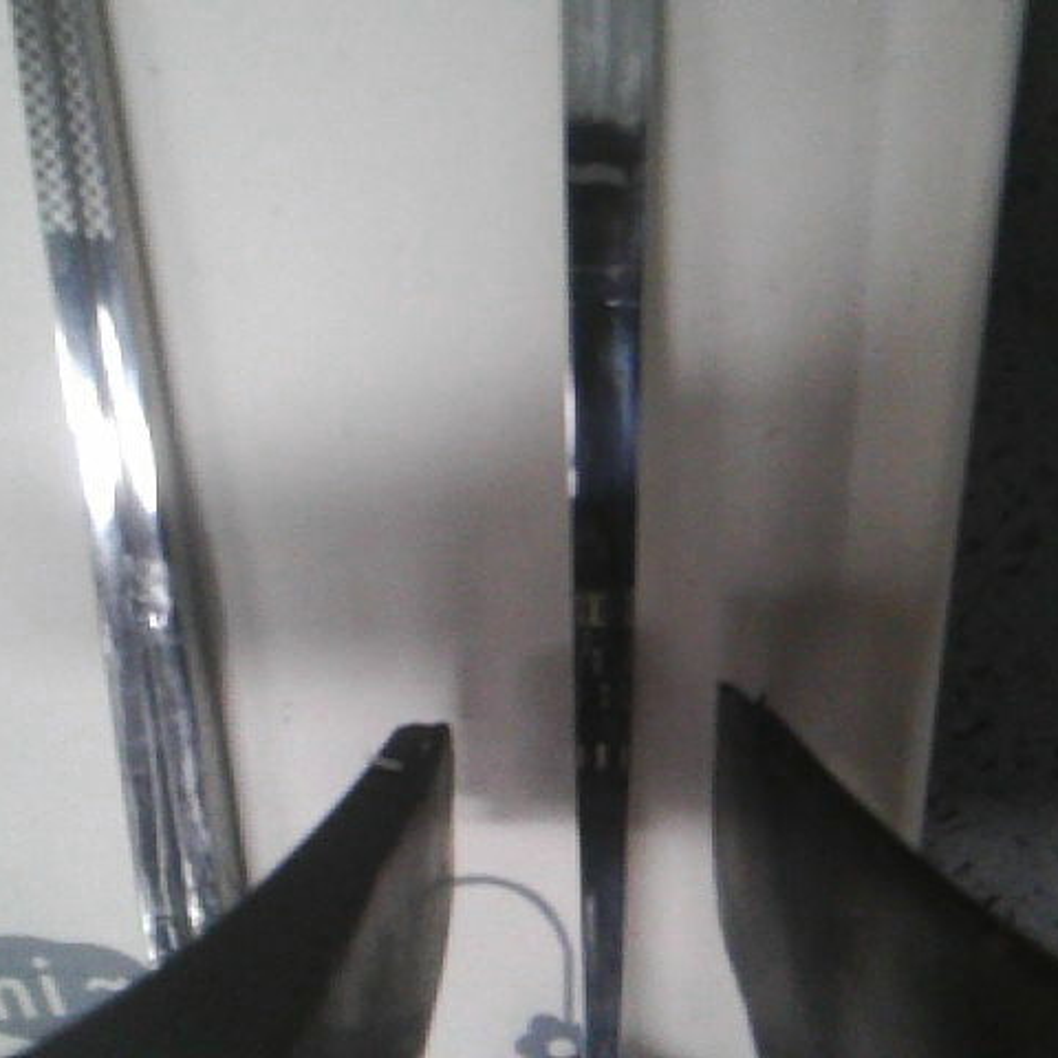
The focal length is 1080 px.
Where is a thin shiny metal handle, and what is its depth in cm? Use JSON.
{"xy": [181, 810], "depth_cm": 13.9}
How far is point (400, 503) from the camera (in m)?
0.124
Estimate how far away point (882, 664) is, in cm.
12.7
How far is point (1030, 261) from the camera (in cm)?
11.2
